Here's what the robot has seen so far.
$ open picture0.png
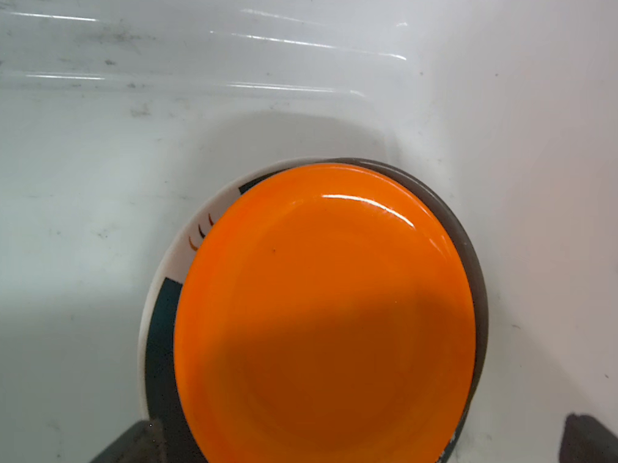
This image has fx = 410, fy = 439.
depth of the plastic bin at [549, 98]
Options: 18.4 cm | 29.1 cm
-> 18.4 cm
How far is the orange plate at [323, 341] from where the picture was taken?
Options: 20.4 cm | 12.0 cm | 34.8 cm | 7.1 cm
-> 20.4 cm
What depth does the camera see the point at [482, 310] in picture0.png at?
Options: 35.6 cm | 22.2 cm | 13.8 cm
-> 22.2 cm
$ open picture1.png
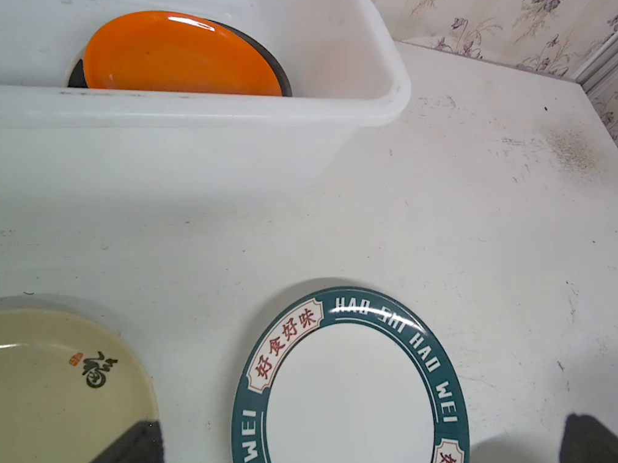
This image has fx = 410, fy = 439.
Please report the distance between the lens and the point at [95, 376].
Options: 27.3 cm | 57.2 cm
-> 27.3 cm
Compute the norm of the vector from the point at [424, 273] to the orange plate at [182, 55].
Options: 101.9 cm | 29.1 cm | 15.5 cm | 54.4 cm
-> 29.1 cm
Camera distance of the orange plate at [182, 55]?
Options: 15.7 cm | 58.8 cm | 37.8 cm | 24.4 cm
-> 37.8 cm
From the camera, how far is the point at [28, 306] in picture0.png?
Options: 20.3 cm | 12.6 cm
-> 20.3 cm
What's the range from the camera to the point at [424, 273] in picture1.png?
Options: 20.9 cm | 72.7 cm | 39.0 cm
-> 39.0 cm
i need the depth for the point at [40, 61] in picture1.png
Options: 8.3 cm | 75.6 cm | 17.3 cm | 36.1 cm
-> 36.1 cm
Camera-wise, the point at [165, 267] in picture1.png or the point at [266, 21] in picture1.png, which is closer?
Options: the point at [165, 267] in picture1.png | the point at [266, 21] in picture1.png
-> the point at [165, 267] in picture1.png
